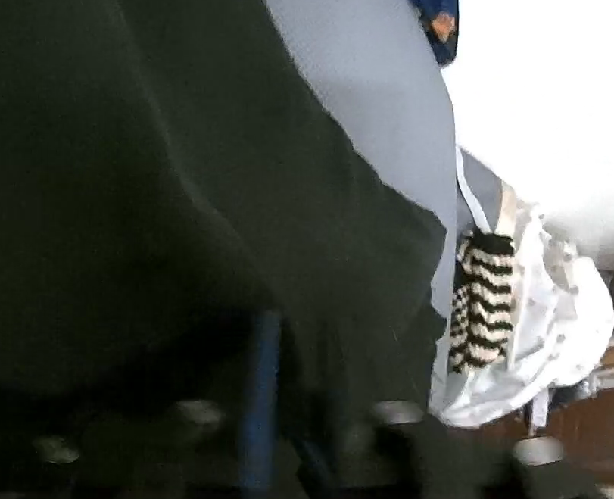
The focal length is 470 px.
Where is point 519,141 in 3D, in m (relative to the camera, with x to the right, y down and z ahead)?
(0.429, -0.208, 0.850)

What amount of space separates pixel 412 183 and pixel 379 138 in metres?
0.103

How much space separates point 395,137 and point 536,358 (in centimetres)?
85.9

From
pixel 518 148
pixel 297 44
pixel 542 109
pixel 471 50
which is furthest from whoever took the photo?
pixel 518 148

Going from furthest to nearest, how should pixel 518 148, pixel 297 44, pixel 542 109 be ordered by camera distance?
pixel 518 148 > pixel 542 109 > pixel 297 44

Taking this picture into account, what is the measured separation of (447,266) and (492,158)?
1.449 ft

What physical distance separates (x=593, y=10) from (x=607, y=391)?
163.66 inches

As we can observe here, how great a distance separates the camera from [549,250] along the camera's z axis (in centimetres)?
113.6

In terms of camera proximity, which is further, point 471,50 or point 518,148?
point 518,148

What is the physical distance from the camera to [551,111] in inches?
29.69

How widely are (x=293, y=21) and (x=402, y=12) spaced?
27.8cm

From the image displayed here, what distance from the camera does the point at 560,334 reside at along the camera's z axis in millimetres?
1098

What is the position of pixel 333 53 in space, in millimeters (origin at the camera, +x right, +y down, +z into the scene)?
(20, -144, 323)

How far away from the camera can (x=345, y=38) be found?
0.344 metres

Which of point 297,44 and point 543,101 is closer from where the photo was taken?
point 297,44

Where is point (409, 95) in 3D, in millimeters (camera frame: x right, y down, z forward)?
(116, -169, 489)

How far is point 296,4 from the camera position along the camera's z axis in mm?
277

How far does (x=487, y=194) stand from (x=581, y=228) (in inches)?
16.63

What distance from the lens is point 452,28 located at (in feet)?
1.855

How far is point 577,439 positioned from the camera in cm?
347.1

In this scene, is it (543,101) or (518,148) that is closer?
(543,101)

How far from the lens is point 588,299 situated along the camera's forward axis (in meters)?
1.148

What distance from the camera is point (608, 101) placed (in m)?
0.692
